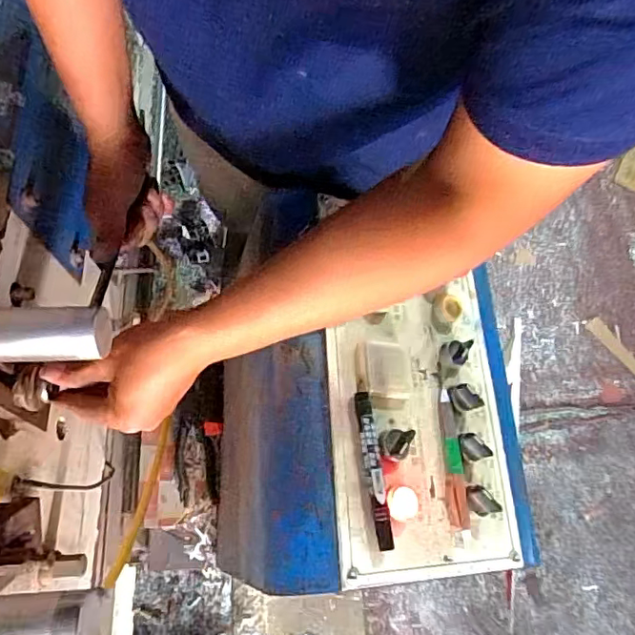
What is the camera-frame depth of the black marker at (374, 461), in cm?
44.9
